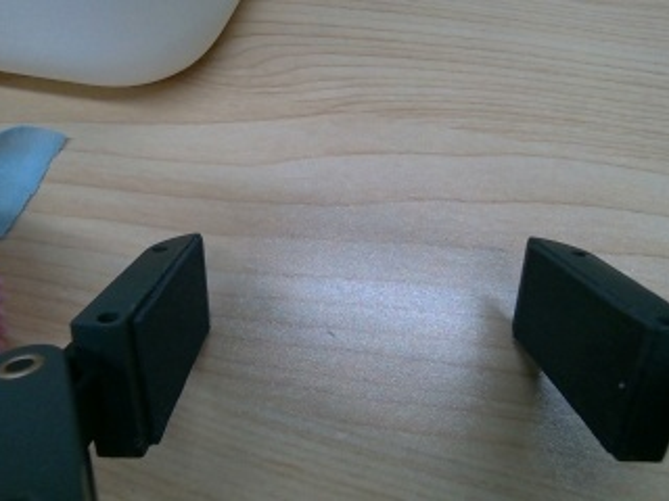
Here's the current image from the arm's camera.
How far back from the lens is the spot at 281,88, in inches? Roughly is fine. Leave out the unit.
5

distance from the spot at 281,88 to the spot at 262,226, in inches? Roughly is fine. Leave out the unit.
2

Is it the case that the spot at 176,105 lies farther from the camera than the spot at 97,324? Return a boolean.
true

Is the spot at 279,124 nearer to the point the photo was taken from than the spot at 159,481? Return a boolean.
false

how far is it the spot at 176,105 to the spot at 159,481
(Unit: inches) Roughly is fine. Leave out the unit.
4

